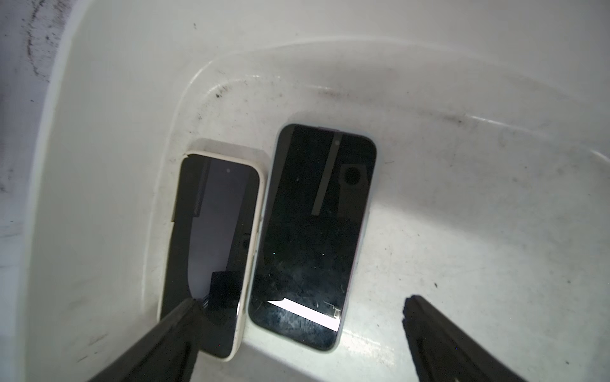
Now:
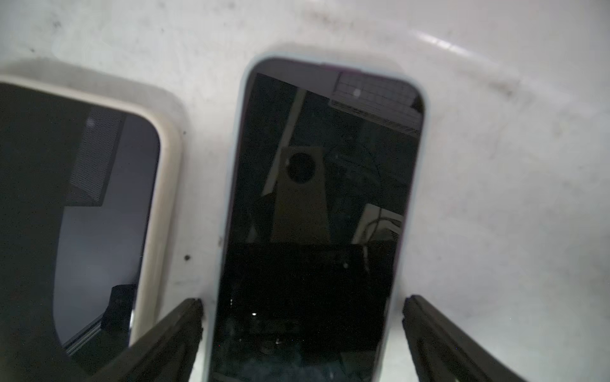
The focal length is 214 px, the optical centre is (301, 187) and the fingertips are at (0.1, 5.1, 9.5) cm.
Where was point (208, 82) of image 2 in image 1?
[270, 137]
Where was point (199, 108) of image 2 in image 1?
[265, 151]
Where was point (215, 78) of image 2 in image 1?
[273, 134]
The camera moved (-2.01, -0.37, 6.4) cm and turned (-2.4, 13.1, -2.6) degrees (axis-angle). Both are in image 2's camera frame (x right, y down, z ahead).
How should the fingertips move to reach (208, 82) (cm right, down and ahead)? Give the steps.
In image 1: (270, 137)
Lens distortion: small
With the camera's turn undone = (270, 137) rotated by (2.4, -13.1, 2.6) degrees = (219, 121)
Parallax in y = 121 − 82 = 39 px
Pixels from centre = 121 − 187 = -66 px
Depth = (focal length × move down − pixels from centre × move ahead) ÷ parallax = (214 × (-0.37) − (-66) × 6.4) ÷ 39 = (-79.18 − (-422.4)) ÷ 39 = 343.22 ÷ 39 = 8.8 cm
Right of the camera ≈ -3.8 cm
Down from the camera ≈ -4.0 cm
From the fingertips = (right, down, depth) − fingertips = (-3.8, -4.0, 8.8) − (0.1, 5.1, 9.5) = (-3.9, -9.1, -0.7) cm
Between the fingers? no
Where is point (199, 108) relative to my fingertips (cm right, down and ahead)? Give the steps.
In image 1: (265, 151)
Lens distortion: small
With the camera's turn undone = (265, 151) rotated by (2.4, -13.1, 2.6) degrees = (213, 136)
Parallax in y = 136 − 108 = 28 px
Pixels from centre = 136 − 187 = -51 px
Depth = (focal length × move down − pixels from centre × move ahead) ÷ parallax = (214 × (-0.37) − (-51) × 6.4) ÷ 28 = (-79.18 − (-326.4)) ÷ 28 = 247.22 ÷ 28 = 8.8 cm
Right of the camera ≈ -4.2 cm
Down from the camera ≈ -3.0 cm
From the fingertips = (right, down, depth) − fingertips = (-4.2, -3.0, 8.8) − (0.1, 5.1, 9.5) = (-4.3, -8.1, -0.7) cm
Between the fingers? no
